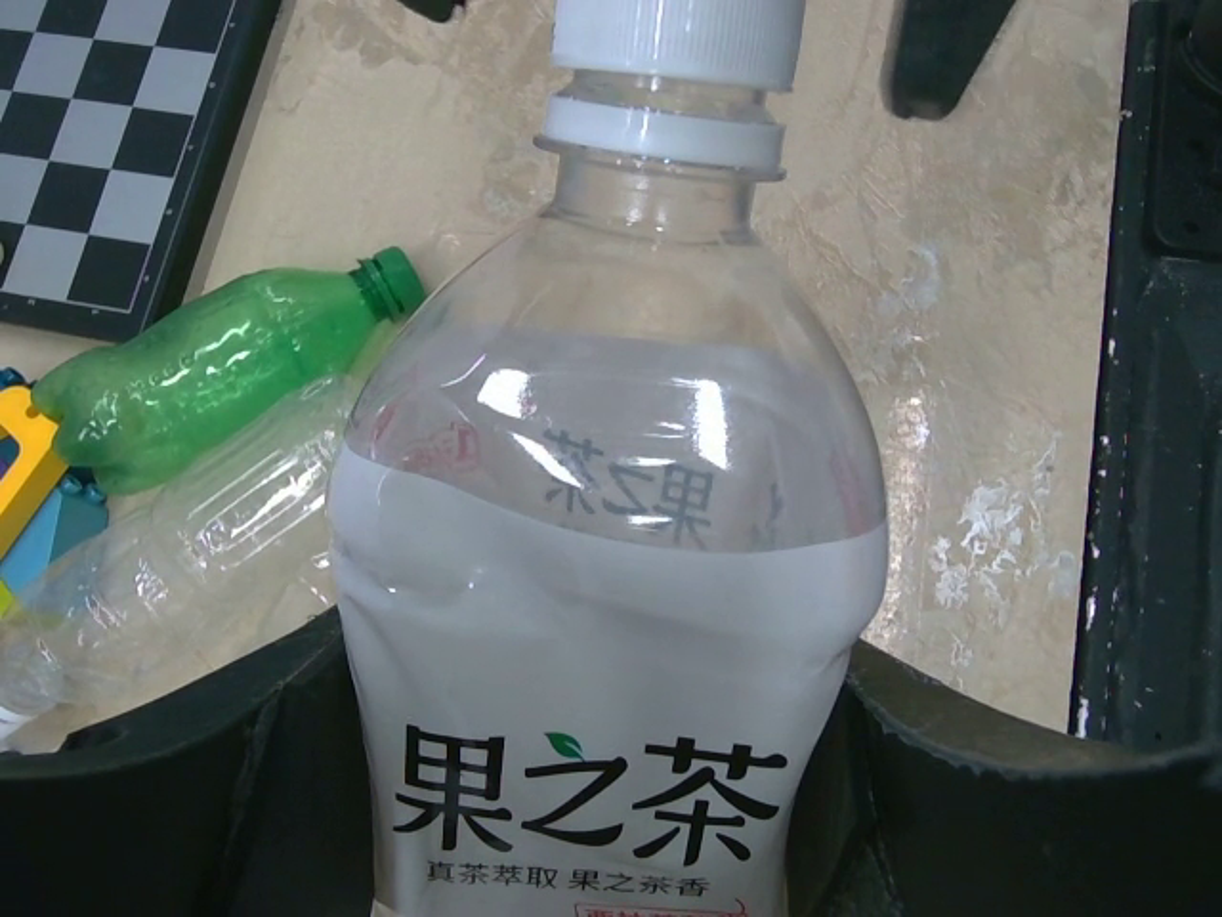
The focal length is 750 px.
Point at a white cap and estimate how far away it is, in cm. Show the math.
Pixel: (732, 42)
Edge pixels: (554, 45), (799, 45)
Size in the image = 799 − 554 = 245 px
Physical size ≈ 2.8 cm
Distance = focal length × physical size / size in the image = 750 × 2.8 / 245 = 8.6 cm
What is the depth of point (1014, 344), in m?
0.326
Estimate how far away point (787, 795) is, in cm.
9.0
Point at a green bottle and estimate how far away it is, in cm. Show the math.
Pixel: (138, 405)
Edge pixels: (58, 450), (415, 272)
Size in the image = √((415 − 58)² + (450 − 272)²) = 399 px
Physical size ≈ 16.1 cm
Distance = focal length × physical size / size in the image = 750 × 16.1 / 399 = 30.3 cm
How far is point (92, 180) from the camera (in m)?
0.367
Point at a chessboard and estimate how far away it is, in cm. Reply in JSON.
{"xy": [125, 94], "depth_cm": 37.6}
